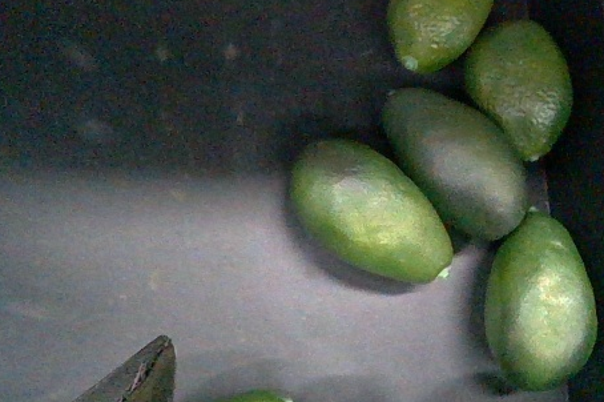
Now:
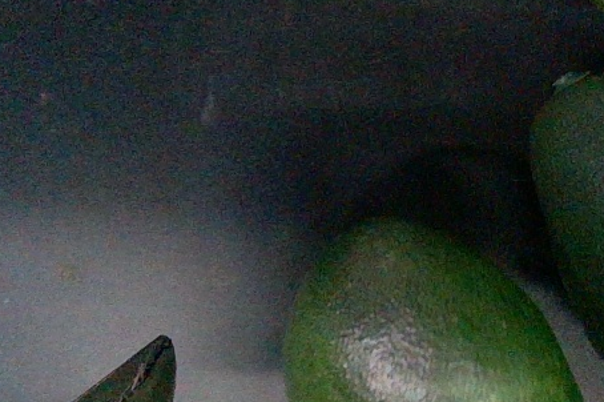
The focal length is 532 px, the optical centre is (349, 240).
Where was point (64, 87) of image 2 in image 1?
[172, 109]
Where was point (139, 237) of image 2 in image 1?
[210, 175]
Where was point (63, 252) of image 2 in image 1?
[173, 184]
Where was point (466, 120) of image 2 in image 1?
[356, 117]
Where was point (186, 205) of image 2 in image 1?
[232, 160]
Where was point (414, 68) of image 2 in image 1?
[331, 96]
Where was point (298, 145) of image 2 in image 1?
[282, 131]
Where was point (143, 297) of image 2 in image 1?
[213, 204]
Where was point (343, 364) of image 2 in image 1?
[319, 185]
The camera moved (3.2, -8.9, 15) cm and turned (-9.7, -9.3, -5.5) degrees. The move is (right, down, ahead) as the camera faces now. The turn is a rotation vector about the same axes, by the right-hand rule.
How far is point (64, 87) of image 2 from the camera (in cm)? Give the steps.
In image 1: (172, 109)
Lens distortion: small
Without the rotation = (172, 109) rotated by (9.7, 9.3, 5.5) degrees = (274, 3)
Parallax in x = 274 - 64 = 210 px
Pixels from centre = 274 - 349 = -75 px
Depth = (focal length * move right - pixels from centre * move ahead) / parallax = (532 * 3.2 - (-75) * 15) / 210 = (1702.4 - (-1125)) / 210 = 2827.4 / 210 = 13.5 cm
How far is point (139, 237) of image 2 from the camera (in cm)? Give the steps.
In image 1: (210, 175)
Lens distortion: small
Without the rotation = (210, 175) rotated by (9.7, 9.3, 5.5) degrees = (307, 75)
Parallax in x = 307 - 139 = 168 px
Pixels from centre = 307 - 349 = -42 px
Depth = (focal length * move right - pixels from centre * move ahead) / parallax = (532 * 3.2 - (-42) * 15) / 168 = (1702.4 - (-630)) / 168 = 2332.4 / 168 = 13.9 cm
